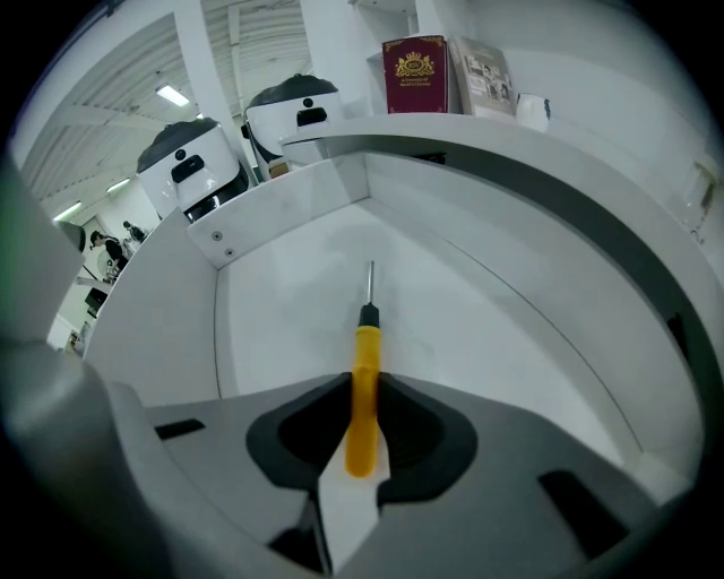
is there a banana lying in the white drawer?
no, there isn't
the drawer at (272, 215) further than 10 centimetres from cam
Yes
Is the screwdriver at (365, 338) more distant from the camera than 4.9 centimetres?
Yes
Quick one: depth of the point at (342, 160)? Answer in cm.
22.8 centimetres
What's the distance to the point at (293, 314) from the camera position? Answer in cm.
15.8 centimetres
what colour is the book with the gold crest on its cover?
the book is dark red, a sort of maroon.
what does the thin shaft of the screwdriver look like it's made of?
metal
